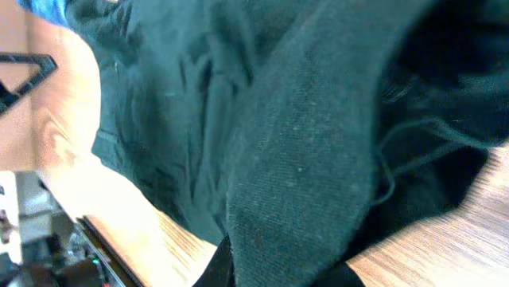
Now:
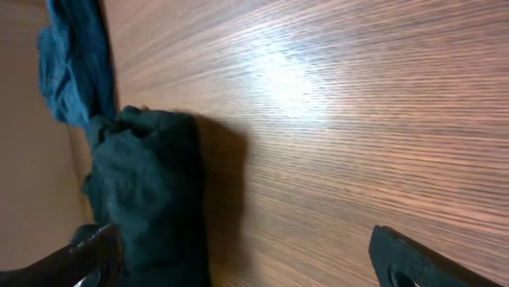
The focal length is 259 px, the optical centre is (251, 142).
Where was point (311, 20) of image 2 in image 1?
out of view
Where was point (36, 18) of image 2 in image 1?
out of view
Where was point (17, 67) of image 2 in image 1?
out of view
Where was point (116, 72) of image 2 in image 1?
out of view
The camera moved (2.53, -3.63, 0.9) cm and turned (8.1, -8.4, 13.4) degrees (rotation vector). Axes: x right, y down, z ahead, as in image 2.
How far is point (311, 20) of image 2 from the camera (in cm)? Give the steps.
Same point in image 1: out of view, so can't triangulate
Depth ~ 18.8 cm
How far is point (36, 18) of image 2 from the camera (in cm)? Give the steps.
Same point in image 1: out of view, so can't triangulate
Depth ~ 73.5 cm
